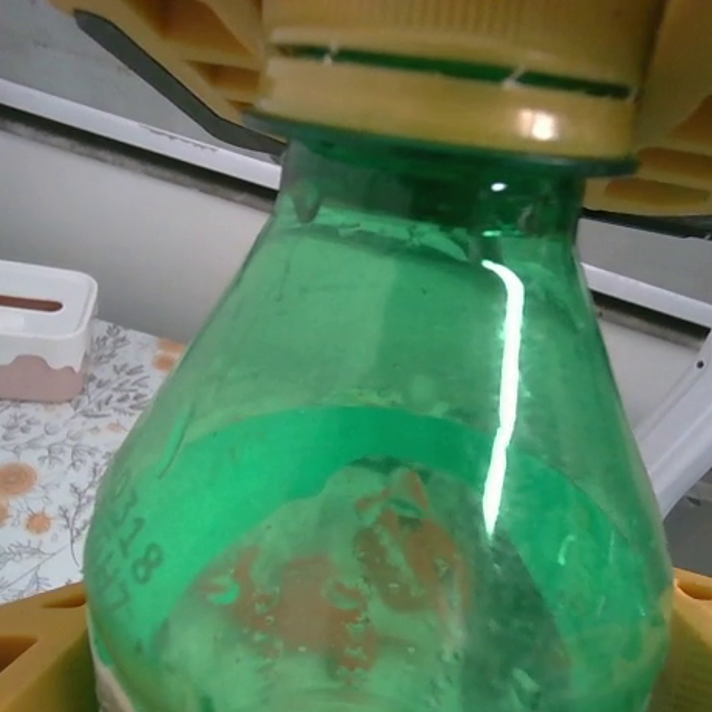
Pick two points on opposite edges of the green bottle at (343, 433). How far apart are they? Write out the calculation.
Actual size ≈ 5.5 cm
Edges: (132, 433), (629, 433)
Size in the image = 629 - 132 = 497 px
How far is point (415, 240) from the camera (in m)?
0.063
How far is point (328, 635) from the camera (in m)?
0.054
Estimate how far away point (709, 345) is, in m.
0.410
